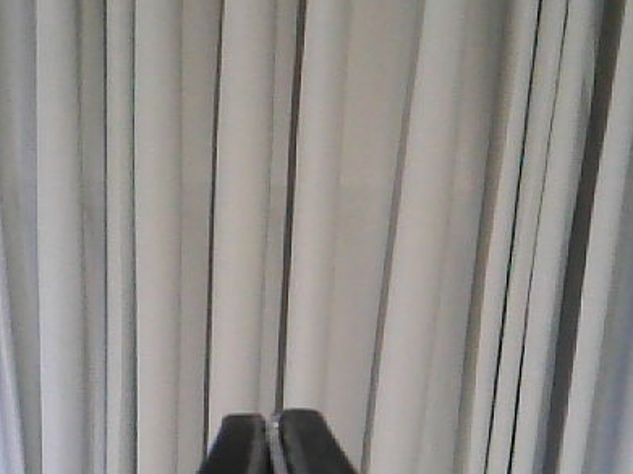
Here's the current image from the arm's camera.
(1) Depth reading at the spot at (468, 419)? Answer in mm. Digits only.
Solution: 1202
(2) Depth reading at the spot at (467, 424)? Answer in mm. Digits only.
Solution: 1207
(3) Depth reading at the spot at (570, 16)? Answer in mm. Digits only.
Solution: 1077
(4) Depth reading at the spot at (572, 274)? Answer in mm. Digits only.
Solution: 1189
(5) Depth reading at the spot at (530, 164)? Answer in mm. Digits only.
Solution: 1111
